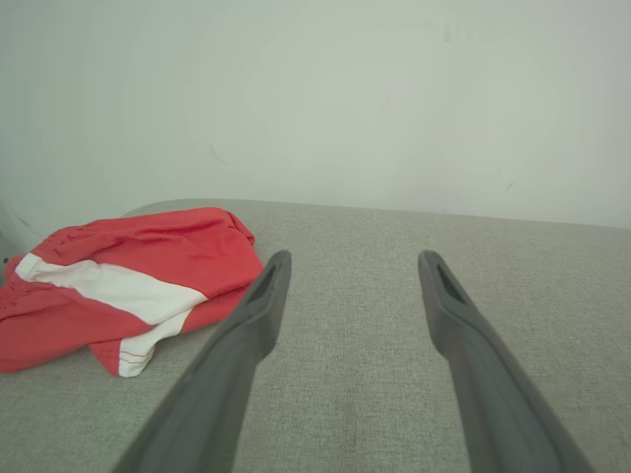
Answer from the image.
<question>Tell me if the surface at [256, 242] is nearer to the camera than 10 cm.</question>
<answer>nope</answer>
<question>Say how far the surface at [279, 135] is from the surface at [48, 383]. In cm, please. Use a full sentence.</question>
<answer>The actual distance between the surface at [279, 135] and the surface at [48, 383] is close to 47.4 cm.</answer>
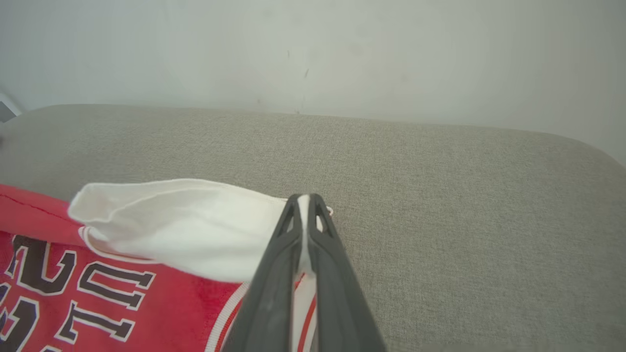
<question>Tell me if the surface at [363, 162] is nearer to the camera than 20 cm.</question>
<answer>nope</answer>
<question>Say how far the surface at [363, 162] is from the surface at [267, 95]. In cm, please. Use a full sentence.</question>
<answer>The actual distance between the surface at [363, 162] and the surface at [267, 95] is close to 34.0 cm.</answer>
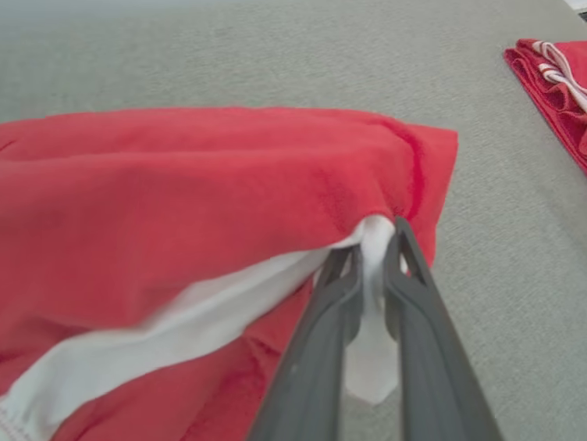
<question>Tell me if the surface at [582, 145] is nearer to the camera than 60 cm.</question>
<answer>yep</answer>
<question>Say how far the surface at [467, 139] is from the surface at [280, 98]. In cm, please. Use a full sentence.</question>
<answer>The actual distance between the surface at [467, 139] and the surface at [280, 98] is close to 15.3 cm.</answer>
